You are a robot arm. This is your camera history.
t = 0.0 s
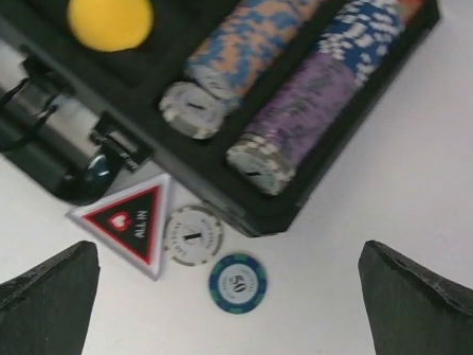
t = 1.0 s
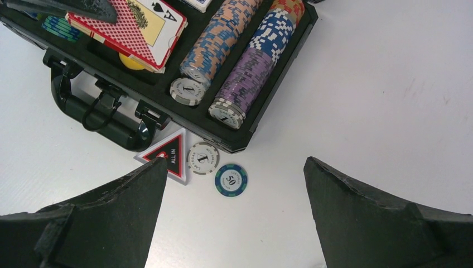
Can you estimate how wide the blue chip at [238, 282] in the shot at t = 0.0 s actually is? The blue chip at [238, 282] in the shot at t = 0.0 s measures 4.0 cm across.
